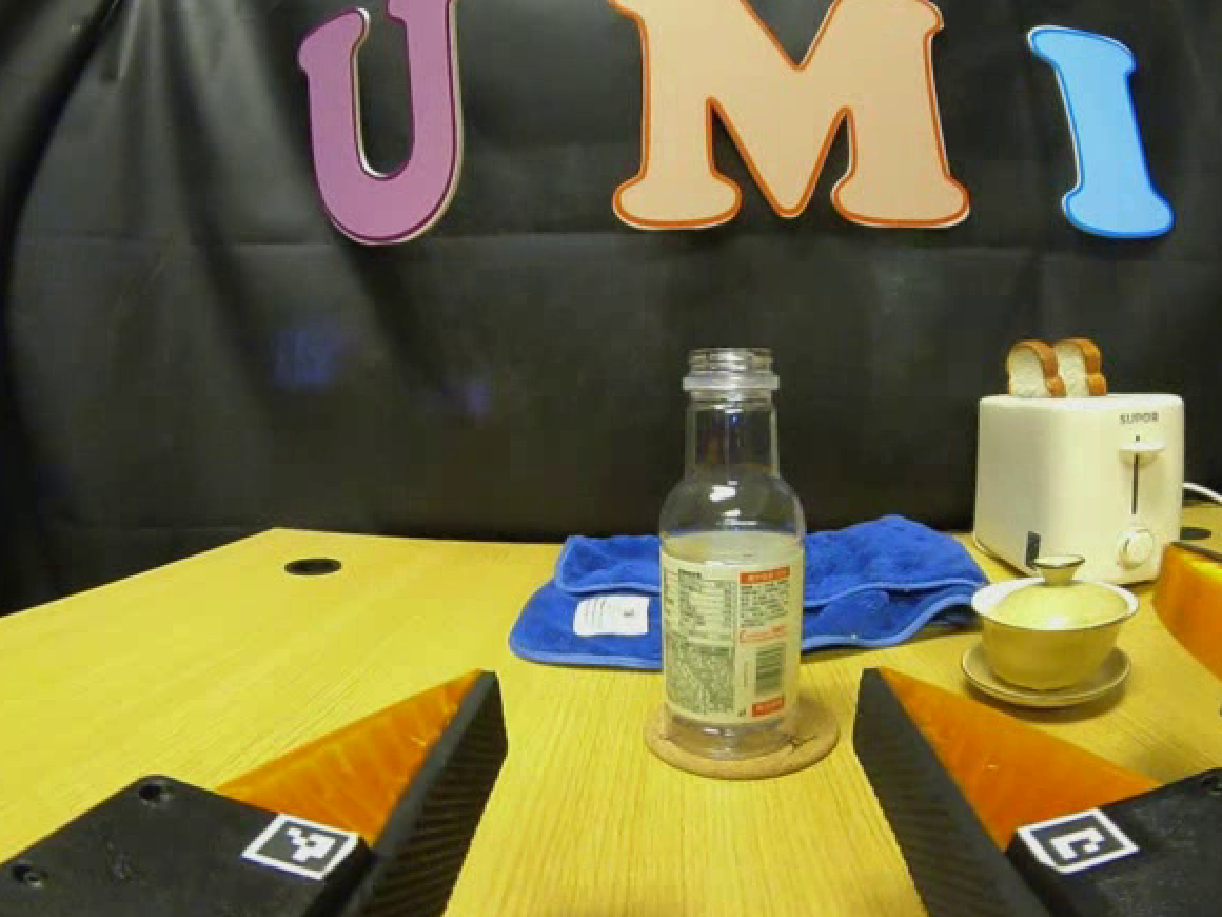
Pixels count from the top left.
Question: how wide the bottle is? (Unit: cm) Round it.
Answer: 6 centimetres

